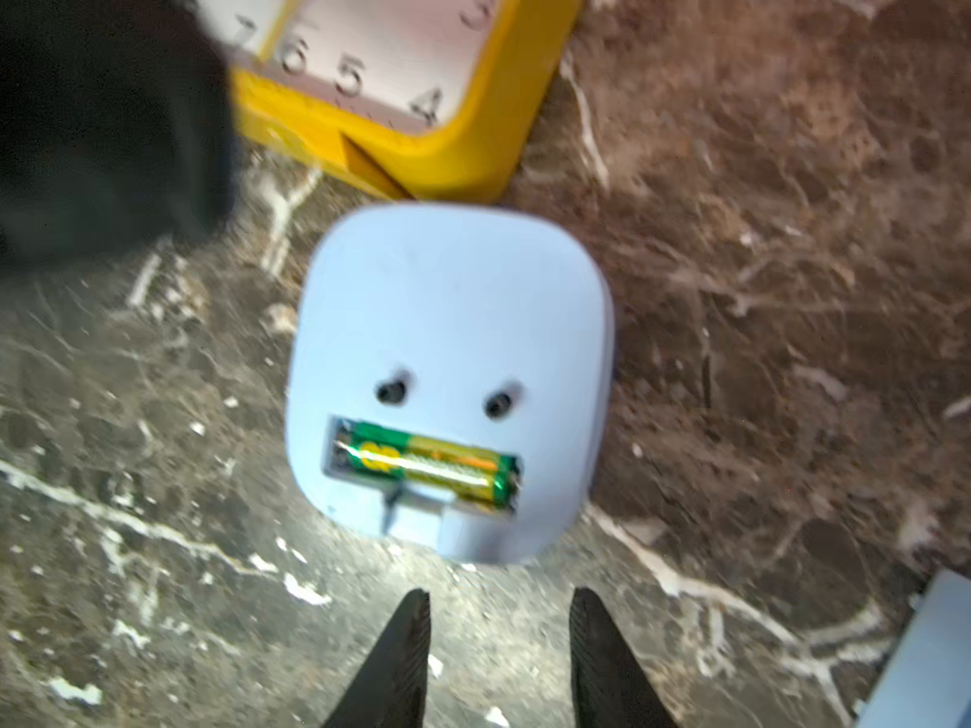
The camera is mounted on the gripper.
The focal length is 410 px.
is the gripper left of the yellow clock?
No
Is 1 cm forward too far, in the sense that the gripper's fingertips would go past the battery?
No
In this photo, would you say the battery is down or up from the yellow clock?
Down
